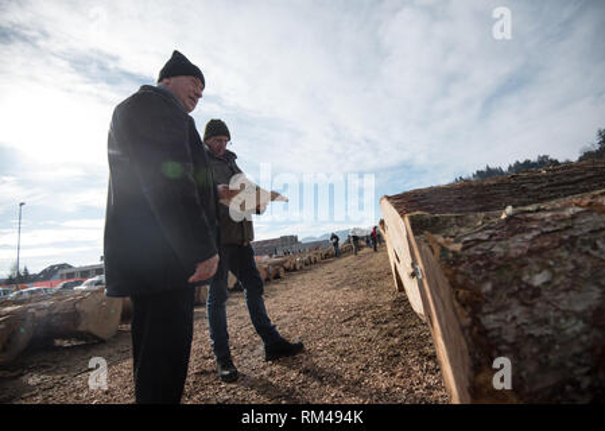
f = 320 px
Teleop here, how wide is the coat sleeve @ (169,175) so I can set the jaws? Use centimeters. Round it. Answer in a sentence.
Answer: From the image, the width of the coat sleeve @ (169,175) is estimated at 22 centimeters.
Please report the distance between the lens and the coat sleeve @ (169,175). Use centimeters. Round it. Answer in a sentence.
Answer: The estimated depth of the coat sleeve @ (169,175) from the camera is 126 centimeters.
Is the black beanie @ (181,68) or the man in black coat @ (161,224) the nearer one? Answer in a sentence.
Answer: Depth-wise, of the black beanie @ (181,68) and the man in black coat @ (161,224), the nearer is the man in black coat.
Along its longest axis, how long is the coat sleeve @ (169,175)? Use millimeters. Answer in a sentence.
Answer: In the real world, the longest dimension of the coat sleeve @ (169,175) is about 711 millimeters.
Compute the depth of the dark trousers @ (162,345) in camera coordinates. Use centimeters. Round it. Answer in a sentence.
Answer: The estimated depth of the dark trousers @ (162,345) from the camera is 125 centimeters.
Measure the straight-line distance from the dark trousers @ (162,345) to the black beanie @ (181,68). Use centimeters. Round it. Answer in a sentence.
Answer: As the crow flies, the dark trousers @ (162,345) to the black beanie @ (181,68) is 131 centimeters.
